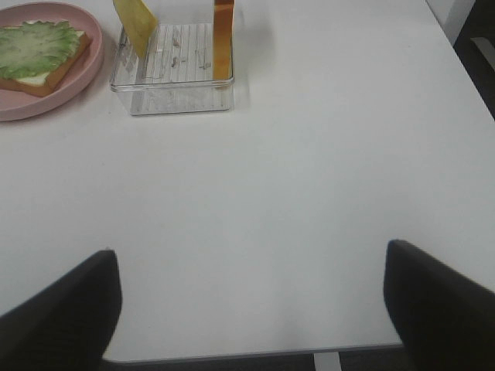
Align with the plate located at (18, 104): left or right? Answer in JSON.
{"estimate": "left"}
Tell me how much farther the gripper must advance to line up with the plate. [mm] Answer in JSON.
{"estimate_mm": 353}
